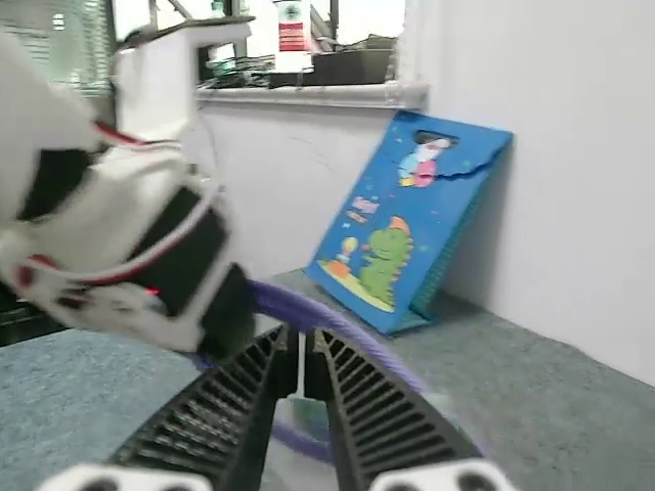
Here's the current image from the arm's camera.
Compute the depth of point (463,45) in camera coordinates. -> The camera is 0.56 meters from point (463,45).
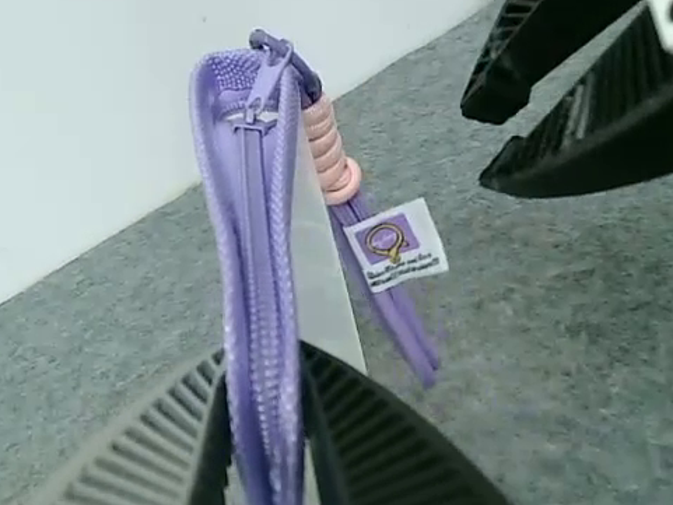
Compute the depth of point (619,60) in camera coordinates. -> The camera is 0.12 meters from point (619,60).
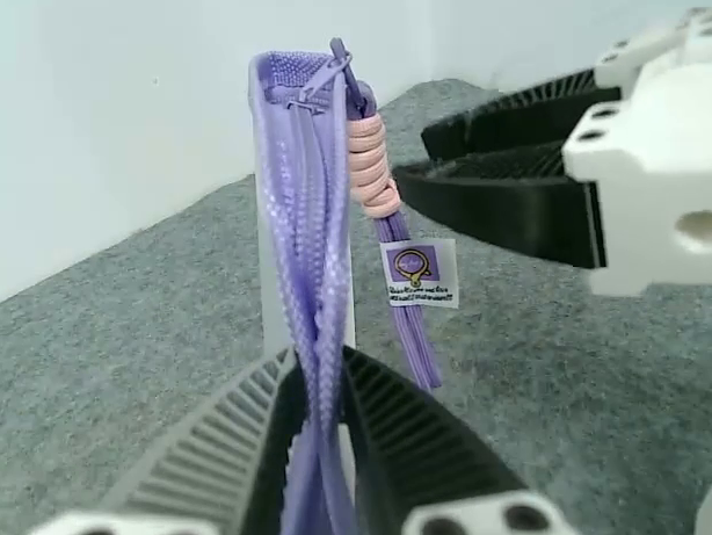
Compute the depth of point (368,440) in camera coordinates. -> The camera is 0.10 meters from point (368,440).
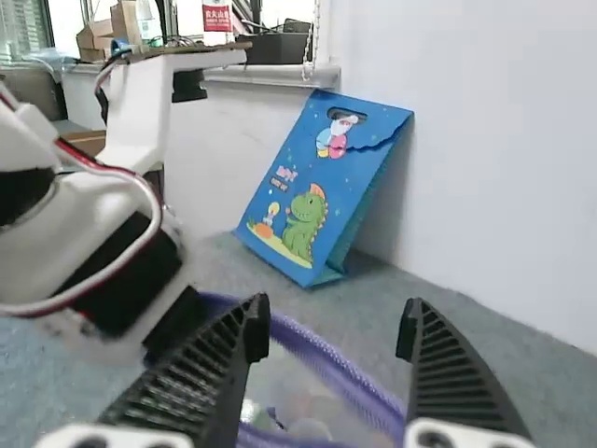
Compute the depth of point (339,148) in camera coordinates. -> The camera is 0.58 meters from point (339,148).
